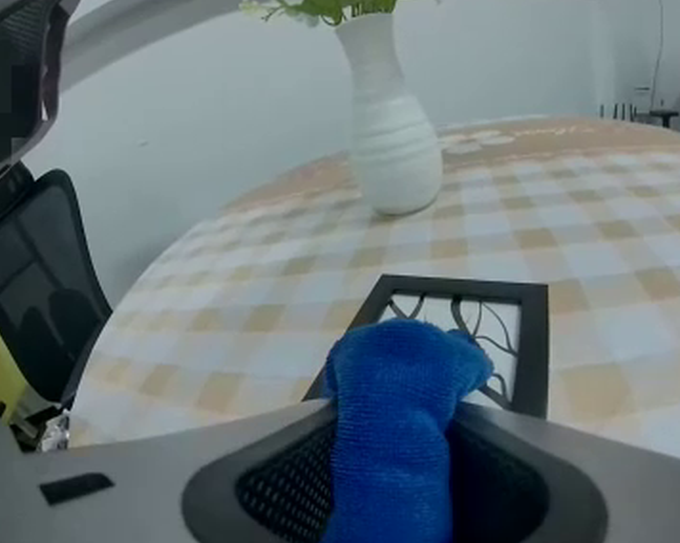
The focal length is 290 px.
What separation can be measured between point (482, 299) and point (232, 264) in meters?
0.286

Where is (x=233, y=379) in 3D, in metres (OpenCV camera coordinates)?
(-0.072, 0.071, 0.188)

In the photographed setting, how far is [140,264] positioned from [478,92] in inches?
67.61

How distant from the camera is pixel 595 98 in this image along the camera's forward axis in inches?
48.99

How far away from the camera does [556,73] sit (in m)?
1.140

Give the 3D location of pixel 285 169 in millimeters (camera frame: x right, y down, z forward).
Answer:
(-228, -409, 1142)

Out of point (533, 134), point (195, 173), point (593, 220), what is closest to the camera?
point (593, 220)

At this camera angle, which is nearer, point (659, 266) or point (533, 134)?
point (659, 266)

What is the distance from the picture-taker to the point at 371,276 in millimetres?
229

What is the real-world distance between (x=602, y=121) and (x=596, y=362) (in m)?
0.659

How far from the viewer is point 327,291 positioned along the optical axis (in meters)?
0.233

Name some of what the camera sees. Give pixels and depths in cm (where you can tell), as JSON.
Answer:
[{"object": "cloth", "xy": [384, 471]}, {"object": "vase", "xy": [392, 148], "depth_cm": 25.7}]

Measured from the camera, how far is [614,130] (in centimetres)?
35.0

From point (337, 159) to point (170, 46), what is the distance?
829 mm

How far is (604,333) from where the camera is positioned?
0.111 meters

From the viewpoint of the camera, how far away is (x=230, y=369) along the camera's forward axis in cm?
19.7

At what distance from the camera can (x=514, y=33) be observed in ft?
3.319

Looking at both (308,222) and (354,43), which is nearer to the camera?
(354,43)
